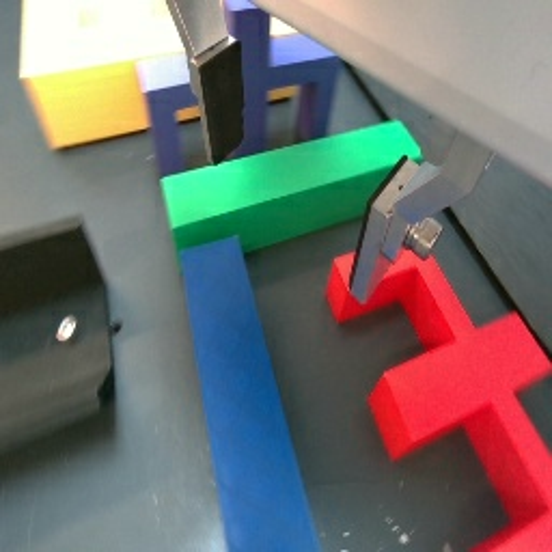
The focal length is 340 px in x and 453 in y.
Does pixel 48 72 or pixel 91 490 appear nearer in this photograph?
pixel 91 490

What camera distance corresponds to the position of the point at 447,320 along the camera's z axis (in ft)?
0.673

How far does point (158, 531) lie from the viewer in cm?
17.0

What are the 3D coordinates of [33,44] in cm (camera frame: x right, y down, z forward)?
(-18.7, -13.8, 26.4)

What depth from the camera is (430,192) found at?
3.94 inches

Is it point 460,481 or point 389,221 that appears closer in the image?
point 389,221

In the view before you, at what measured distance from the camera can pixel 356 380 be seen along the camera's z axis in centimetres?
21.5

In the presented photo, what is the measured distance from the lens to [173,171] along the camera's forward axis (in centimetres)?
27.4

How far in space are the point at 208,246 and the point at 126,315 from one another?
0.069 m

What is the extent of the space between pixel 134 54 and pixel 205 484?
0.247 m

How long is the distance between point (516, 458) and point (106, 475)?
0.217m

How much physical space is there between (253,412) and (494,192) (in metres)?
0.230

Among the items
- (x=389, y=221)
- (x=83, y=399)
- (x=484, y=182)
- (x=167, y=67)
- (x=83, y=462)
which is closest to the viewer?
(x=389, y=221)

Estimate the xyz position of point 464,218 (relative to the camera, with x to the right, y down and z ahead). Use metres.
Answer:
(0.159, -0.035, 0.273)

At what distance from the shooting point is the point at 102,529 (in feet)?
0.552

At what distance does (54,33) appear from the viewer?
0.903ft

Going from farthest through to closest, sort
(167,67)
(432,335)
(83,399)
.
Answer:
(167,67) > (432,335) > (83,399)

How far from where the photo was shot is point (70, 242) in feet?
0.651

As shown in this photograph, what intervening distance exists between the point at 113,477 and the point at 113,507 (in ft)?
0.037

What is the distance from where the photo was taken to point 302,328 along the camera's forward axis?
22.9 cm

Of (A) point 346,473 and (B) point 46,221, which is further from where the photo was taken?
(B) point 46,221

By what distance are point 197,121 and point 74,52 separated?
0.347ft

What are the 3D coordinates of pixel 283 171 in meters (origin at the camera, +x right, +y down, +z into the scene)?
(0.010, -0.057, 0.245)
